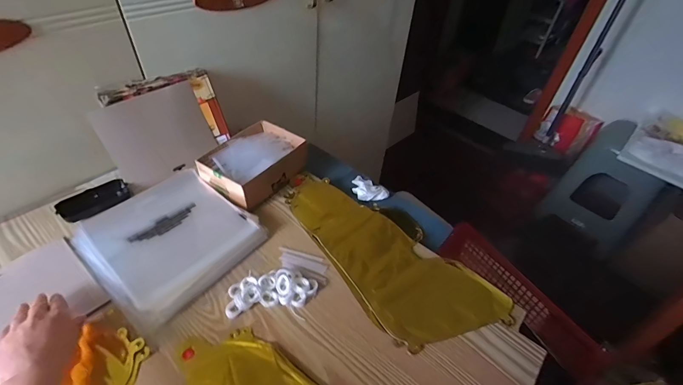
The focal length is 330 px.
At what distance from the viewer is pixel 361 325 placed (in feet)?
1.644

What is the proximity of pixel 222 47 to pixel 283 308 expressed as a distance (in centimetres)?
69.4

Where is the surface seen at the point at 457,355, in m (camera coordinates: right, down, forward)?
(0.167, 0.233, 0.479)

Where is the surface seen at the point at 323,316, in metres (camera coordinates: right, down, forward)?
(-0.027, 0.187, 0.505)

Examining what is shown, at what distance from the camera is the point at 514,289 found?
989 millimetres

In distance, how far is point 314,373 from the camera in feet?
1.462

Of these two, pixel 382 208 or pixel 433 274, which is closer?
pixel 433 274

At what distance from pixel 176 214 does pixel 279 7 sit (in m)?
0.585

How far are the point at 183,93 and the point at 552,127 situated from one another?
7.094ft

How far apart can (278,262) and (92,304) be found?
0.291 m

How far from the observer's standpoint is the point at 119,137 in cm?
61.3

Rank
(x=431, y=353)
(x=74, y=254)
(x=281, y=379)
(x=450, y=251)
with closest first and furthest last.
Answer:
(x=281, y=379) → (x=431, y=353) → (x=74, y=254) → (x=450, y=251)

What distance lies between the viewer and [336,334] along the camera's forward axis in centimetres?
48.8

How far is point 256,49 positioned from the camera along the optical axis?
0.893m

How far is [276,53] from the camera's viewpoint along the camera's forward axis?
91.8 centimetres

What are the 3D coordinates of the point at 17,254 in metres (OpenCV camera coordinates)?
(-0.520, 0.100, 0.536)

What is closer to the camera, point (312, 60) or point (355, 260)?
point (355, 260)

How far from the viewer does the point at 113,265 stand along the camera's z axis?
502 millimetres

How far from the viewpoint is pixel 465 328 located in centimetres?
51.4

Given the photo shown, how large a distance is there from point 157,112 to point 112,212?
0.212 meters

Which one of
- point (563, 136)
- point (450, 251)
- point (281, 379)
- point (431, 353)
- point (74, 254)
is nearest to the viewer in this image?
point (281, 379)

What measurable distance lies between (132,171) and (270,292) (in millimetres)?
372

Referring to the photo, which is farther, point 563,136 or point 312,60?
point 563,136
